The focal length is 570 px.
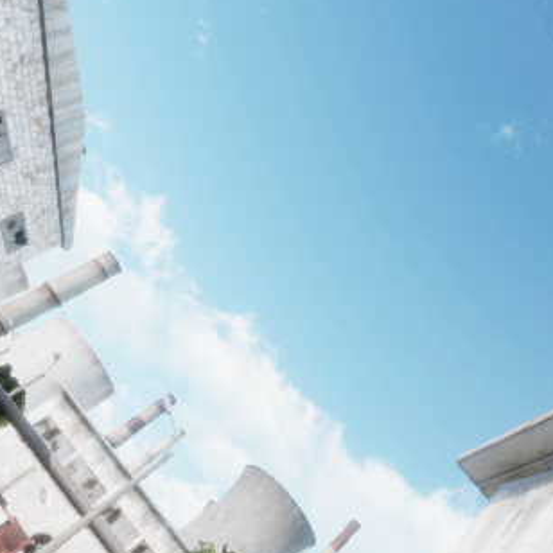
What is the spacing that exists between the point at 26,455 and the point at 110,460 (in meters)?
5.98

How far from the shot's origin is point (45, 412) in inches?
1920

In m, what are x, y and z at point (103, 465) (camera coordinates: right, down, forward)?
(-13.03, 14.91, 47.81)

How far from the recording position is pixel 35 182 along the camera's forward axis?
25802mm

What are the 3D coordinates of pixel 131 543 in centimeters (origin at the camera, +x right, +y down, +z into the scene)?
(-1040, 2022, 4572)

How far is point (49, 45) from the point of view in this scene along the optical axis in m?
20.0

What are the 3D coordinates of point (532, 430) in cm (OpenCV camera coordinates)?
(334, 198, 699)

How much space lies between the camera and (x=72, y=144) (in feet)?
81.4

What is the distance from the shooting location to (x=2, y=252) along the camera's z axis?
28.5 m

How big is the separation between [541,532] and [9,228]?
2991 cm

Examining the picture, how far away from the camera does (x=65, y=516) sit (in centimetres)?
4567

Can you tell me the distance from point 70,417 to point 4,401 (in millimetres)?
19974

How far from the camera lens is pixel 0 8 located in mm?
18191

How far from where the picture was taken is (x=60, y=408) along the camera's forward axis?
49.1 m

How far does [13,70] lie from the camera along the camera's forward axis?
66.8 feet
